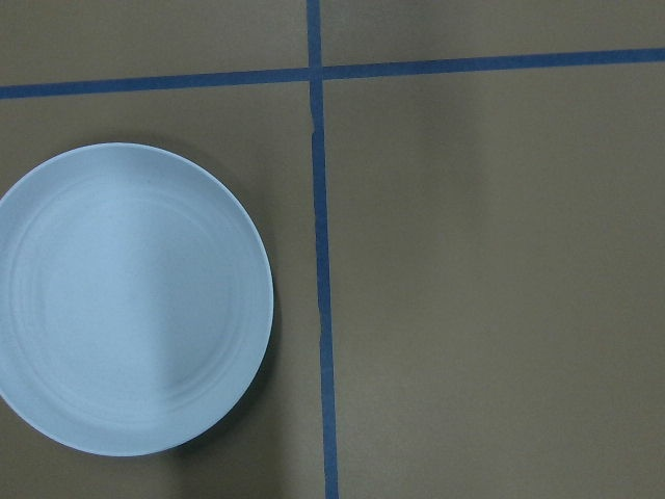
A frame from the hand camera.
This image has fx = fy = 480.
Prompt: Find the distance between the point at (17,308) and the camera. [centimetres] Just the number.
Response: 37.0

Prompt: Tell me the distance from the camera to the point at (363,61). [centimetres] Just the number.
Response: 36.9

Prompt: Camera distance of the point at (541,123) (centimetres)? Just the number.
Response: 36.5

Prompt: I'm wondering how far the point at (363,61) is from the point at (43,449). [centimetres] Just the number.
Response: 39.7

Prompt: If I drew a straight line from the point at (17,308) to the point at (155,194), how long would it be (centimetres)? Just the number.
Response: 13.8

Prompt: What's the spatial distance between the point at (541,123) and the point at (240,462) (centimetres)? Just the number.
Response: 35.0

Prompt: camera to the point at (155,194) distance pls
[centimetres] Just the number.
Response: 37.0

